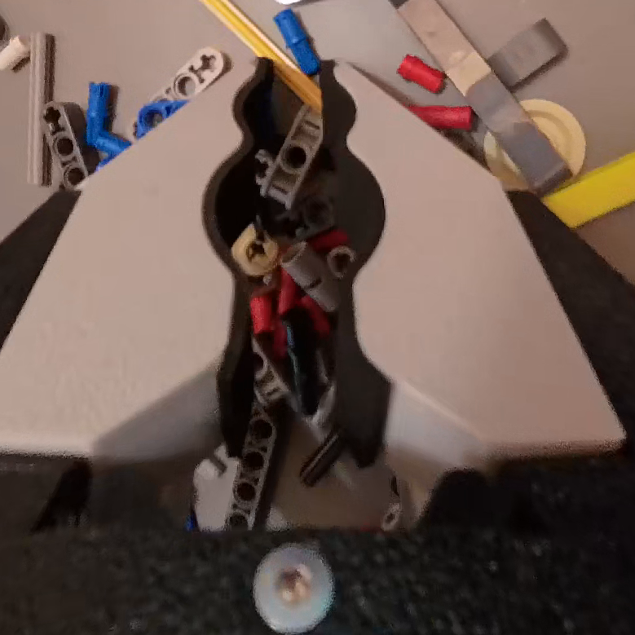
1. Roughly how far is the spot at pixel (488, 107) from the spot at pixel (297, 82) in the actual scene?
They're about 43mm apart.
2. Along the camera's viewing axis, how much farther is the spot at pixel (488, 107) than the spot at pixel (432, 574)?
Looks like 72mm.
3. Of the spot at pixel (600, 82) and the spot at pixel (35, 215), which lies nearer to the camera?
Looks like the spot at pixel (35, 215).
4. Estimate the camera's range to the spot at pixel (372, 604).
Approximately 57mm.
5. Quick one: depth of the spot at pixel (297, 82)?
Roughly 141mm from the viewpoint.
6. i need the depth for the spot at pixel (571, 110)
Depth: 137mm.
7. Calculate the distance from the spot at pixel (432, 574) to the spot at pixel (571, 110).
About 111mm apart.
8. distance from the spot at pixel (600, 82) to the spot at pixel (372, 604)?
It comes to 119mm.
